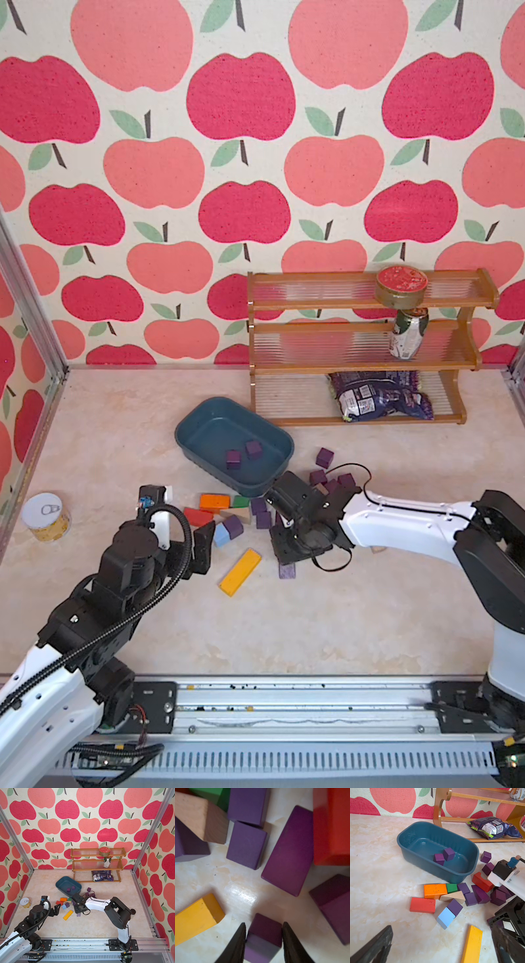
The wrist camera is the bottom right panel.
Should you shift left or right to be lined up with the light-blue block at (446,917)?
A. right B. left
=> A. right
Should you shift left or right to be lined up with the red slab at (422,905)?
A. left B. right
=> A. left
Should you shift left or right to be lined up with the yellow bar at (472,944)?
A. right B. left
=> A. right
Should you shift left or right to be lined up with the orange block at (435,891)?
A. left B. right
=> A. left
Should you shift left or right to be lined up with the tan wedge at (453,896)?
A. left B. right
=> B. right
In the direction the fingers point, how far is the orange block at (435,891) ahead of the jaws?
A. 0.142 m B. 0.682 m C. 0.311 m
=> A. 0.142 m
